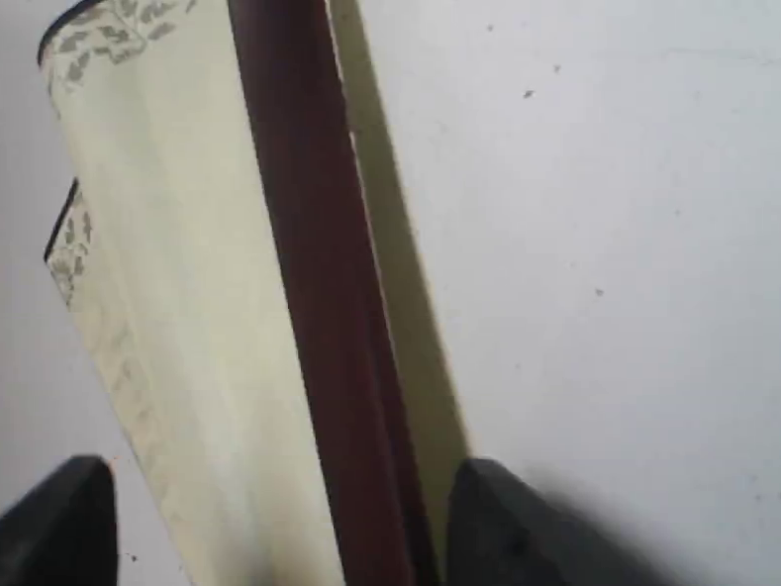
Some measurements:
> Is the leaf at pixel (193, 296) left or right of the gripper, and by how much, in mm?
left by 18 mm
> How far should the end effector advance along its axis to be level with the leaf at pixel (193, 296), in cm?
7.2 cm
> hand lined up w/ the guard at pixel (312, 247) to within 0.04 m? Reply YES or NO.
YES
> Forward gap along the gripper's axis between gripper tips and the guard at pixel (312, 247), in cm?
3.5 cm
